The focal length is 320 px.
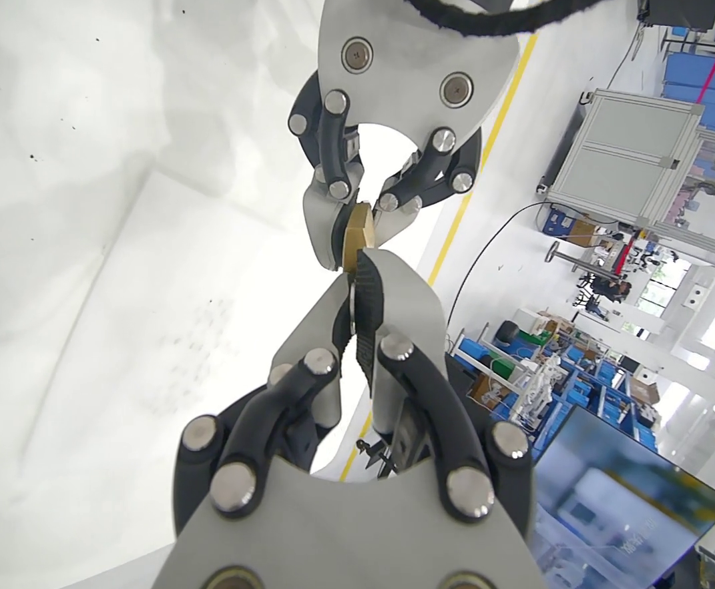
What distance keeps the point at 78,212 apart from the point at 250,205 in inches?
5.31

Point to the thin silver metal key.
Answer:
(352, 305)

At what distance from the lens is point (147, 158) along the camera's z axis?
21.9cm

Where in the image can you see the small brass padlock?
(358, 236)

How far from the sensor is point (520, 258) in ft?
11.404

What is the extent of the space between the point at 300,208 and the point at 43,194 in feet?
0.696

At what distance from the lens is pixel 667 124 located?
7.418 feet

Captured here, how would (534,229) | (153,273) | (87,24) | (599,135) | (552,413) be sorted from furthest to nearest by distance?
(552,413)
(534,229)
(599,135)
(153,273)
(87,24)

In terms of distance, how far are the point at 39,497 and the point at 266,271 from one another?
0.322 m

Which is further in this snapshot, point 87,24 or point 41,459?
point 41,459

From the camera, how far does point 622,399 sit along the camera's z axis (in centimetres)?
444.0

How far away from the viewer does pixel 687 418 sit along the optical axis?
16.339ft

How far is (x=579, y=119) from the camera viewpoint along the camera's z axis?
2837 millimetres

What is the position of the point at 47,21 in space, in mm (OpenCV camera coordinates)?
(-181, -158, 148)

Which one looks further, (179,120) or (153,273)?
(153,273)

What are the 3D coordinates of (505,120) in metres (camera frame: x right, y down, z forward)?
(0.949, -1.098, 1.947)

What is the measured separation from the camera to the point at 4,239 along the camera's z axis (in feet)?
0.606

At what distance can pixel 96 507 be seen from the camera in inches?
13.24

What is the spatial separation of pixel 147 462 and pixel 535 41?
8.428 feet
